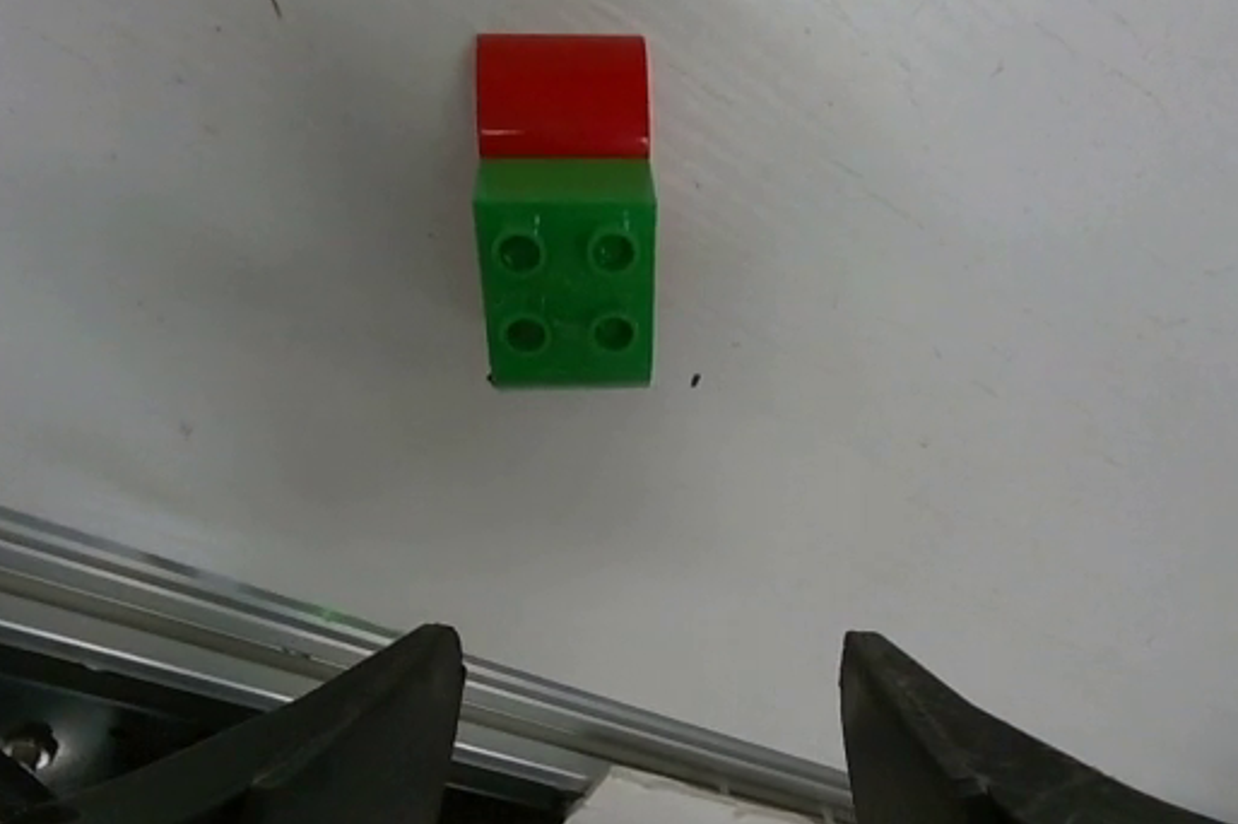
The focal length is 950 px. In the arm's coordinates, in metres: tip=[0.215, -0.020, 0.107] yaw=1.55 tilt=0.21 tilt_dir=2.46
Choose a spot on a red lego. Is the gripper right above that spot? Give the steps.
Red lego: at (559, 99)
Going straight down, the gripper lands at: (606, 338)
Gap right in the picture: about -0.006 m
Gap up in the picture: about 0.060 m
Picture right, in the arm's axes = (cos(yaw), sin(yaw)) = (cos(1.55), sin(1.55)) = (0.021, 1.000)
Picture up, in the arm's axes = (-sin(yaw), cos(yaw)) = (-1.000, 0.021)
Move = gap right * picture right + gap up * picture up = -0.006 * (0.021, 1.000) + 0.060 * (-1.000, 0.021) = (-0.060, -0.005) m
Target = tip + move = (0.215, -0.020) + (-0.060, -0.005) = (0.155, -0.025) m
Distance to move = sqrt((-0.060)^2 + (-0.005)^2) = 0.060 m
Lined up (within 0.02 m)? 0.060 >= 0.02, so no
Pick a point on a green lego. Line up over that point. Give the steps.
Green lego: at (567, 273)
Going straight down, the gripper lands at: (606, 338)
Gap right in the picture: about -0.008 m
Gap up in the picture: about 0.037 m
Picture right, in the arm's axes = (cos(yaw), sin(yaw)) = (cos(1.55), sin(1.55)) = (0.021, 1.000)
Picture up, in the arm's axes = (-sin(yaw), cos(yaw)) = (-1.000, 0.021)
Move = gap right * picture right + gap up * picture up = -0.008 * (0.021, 1.000) + 0.037 * (-1.000, 0.021) = (-0.037, -0.007) m
Target = tip + move = (0.215, -0.020) + (-0.037, -0.007) = (0.178, -0.027) m
Distance to move = sqrt((-0.037)^2 + (-0.007)^2) = 0.038 m
Lined up before the move (within 0.02 m)? 0.038 >= 0.02, so no
